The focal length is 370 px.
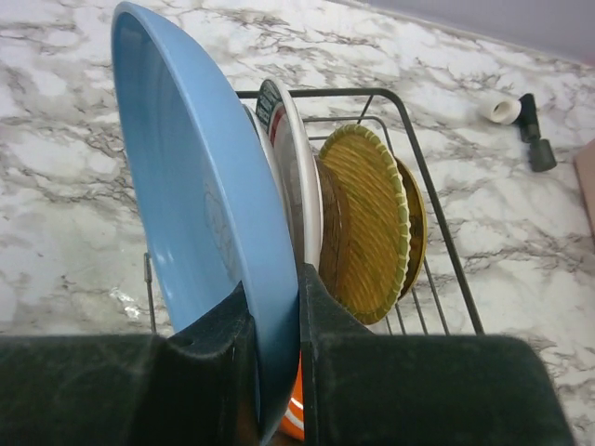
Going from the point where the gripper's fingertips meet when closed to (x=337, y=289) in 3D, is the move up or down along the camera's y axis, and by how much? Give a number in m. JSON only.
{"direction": "down", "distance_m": 0.034}

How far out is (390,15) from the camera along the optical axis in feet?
1.950

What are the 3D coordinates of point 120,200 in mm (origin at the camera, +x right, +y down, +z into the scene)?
(-195, -27, 395)

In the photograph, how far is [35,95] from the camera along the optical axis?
1.376 ft

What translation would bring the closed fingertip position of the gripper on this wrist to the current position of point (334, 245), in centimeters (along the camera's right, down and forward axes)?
(3.3, -0.3, 13.8)

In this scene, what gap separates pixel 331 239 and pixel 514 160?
1.302ft

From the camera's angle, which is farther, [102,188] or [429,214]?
[429,214]

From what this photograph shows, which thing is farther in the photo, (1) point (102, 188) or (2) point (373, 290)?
(1) point (102, 188)

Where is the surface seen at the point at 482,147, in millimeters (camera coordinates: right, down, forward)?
(266, -114, 530)

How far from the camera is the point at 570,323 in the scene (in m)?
0.452

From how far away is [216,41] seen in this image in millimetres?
501

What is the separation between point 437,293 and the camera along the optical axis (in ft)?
1.415

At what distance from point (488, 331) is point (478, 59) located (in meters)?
0.442

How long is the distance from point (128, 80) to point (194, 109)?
4.98 inches

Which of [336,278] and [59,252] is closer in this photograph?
[336,278]

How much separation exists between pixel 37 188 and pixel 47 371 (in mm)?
437

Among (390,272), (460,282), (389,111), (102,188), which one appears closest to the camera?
(390,272)

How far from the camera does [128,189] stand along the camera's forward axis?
40.2cm

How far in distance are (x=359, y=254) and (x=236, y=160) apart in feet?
0.775

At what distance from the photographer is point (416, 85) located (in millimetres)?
548

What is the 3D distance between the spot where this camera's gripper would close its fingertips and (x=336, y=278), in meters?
0.155

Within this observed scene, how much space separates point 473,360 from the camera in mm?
32

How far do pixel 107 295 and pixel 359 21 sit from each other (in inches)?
20.90

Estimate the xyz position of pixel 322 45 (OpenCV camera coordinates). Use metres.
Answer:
(0.033, -0.266, 0.538)

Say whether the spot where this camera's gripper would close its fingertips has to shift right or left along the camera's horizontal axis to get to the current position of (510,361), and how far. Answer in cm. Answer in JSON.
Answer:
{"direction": "right", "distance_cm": 2.5}

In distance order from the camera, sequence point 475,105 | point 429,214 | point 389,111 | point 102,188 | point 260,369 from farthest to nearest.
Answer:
point 475,105 > point 389,111 > point 429,214 > point 102,188 > point 260,369

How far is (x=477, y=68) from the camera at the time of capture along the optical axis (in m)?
0.591
